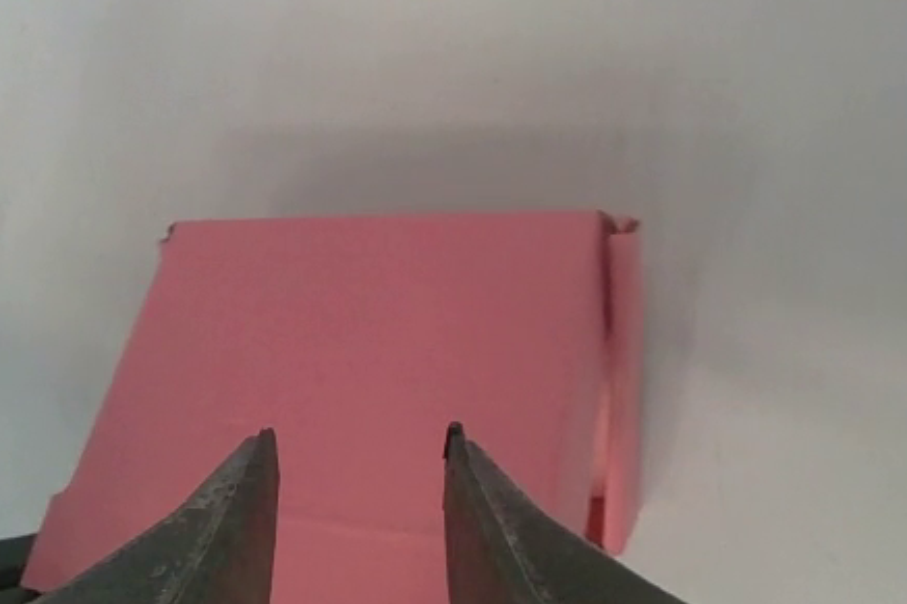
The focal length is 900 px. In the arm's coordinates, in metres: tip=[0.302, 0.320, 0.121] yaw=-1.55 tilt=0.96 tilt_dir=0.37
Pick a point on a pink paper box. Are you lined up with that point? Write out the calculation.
Pink paper box: pixel (351, 331)
Spot straight below the gripper: (538, 407)
Gap right in the picture ~ -0.028 m
Gap up in the picture ~ 0.021 m
Picture right, in the arm's axes = (cos(yaw), sin(yaw)) = (cos(-1.55), sin(-1.55)) = (0.021, -1.000)
Picture up, in the arm's axes = (-sin(yaw), cos(yaw)) = (1.000, 0.021)
Move = gap right * picture right + gap up * picture up = -0.028 * (0.021, -1.000) + 0.021 * (1.000, 0.021) = (0.020, 0.028) m
Goal = tip + move = (0.302, 0.320) + (0.020, 0.028) = (0.322, 0.348) m
Distance to move = sqrt(0.020**2 + 0.028**2) = 0.034 m
Lined up (within 0.02 m)? 0.034 >= 0.02, so no
